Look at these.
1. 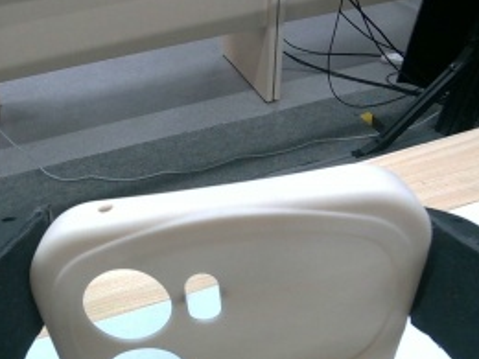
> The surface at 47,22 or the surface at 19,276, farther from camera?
surface at 47,22
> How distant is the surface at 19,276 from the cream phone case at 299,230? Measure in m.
0.056
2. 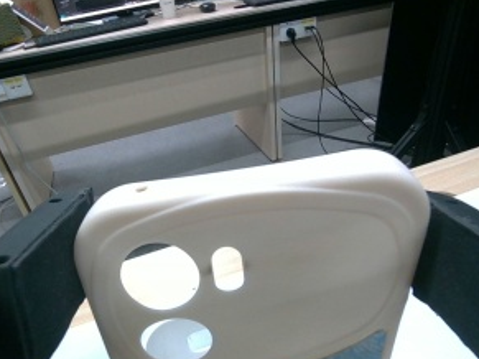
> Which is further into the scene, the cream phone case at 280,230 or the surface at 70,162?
surface at 70,162
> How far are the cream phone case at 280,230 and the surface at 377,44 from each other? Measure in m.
1.898
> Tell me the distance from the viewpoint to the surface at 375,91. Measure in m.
2.240
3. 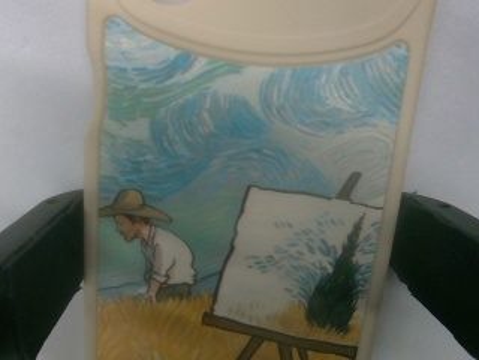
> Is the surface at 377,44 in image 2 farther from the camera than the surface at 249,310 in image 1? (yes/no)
yes
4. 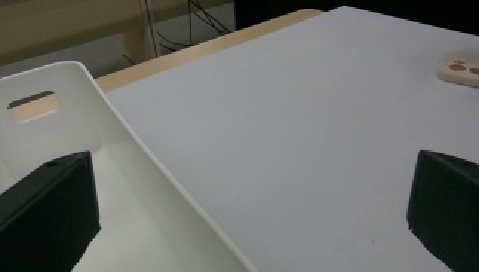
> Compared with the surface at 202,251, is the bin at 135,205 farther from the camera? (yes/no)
yes
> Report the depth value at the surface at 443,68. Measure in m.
0.425
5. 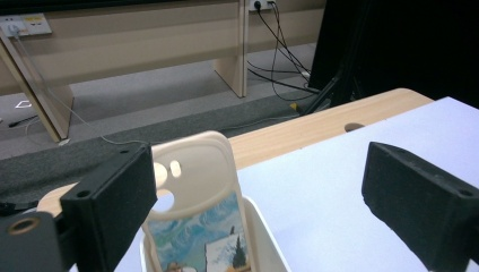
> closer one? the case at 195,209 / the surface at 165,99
case at 195,209
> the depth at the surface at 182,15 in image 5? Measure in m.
1.366
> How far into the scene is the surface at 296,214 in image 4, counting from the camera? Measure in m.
0.256
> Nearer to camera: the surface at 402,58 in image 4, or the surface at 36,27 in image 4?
surface at 402,58 in image 4
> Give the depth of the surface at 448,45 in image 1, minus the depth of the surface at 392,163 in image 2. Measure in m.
1.261
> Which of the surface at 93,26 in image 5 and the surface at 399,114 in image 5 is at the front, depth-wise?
surface at 399,114 in image 5
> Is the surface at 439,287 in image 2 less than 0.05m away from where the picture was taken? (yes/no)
no
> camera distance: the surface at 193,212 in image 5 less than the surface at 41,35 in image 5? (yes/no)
yes
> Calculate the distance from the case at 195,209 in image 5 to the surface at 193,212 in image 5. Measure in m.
0.003
